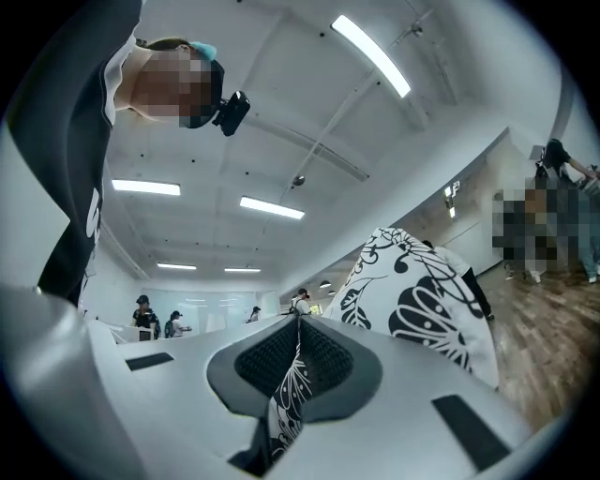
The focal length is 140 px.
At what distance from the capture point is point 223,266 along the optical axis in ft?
17.042

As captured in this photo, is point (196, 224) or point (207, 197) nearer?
point (207, 197)

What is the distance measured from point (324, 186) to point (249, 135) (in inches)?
73.23

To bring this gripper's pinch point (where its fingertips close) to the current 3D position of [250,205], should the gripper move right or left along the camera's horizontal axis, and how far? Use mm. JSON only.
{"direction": "left", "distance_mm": 791}

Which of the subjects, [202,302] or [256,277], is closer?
[202,302]

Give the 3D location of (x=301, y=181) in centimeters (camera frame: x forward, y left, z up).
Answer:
(199.4, -1.6, 90.8)

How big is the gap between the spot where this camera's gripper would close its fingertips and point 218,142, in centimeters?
273.5

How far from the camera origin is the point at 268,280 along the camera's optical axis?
5.781m

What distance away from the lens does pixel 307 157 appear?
1.864 meters

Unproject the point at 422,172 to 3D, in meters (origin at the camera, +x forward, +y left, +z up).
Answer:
(1.827, -2.084, 1.194)

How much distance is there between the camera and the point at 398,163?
7.150 ft

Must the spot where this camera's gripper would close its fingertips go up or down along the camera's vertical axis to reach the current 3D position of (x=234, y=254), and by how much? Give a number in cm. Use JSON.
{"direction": "down", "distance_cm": 38.7}

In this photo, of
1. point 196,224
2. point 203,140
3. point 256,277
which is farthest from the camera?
point 256,277

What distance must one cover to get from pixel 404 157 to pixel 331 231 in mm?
2351

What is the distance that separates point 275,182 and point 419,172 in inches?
107.77

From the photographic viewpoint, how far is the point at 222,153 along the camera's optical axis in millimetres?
2003

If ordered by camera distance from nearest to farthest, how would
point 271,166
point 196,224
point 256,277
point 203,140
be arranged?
point 203,140
point 271,166
point 196,224
point 256,277

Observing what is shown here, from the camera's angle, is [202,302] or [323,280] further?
[323,280]

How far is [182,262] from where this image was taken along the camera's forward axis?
443.7 cm

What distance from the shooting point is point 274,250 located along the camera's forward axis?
17.488 feet

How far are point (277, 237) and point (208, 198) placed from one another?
7.839 ft

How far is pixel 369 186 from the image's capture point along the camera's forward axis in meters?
2.747

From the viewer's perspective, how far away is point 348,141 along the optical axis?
2102mm

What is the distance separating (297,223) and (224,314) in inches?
162.27

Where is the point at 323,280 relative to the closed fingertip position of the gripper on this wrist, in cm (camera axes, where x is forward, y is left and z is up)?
(570.9, -100.2, -155.6)

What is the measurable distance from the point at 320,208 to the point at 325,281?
10.475ft

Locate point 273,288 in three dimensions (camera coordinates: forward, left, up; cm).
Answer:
(572.4, 113.4, -191.2)
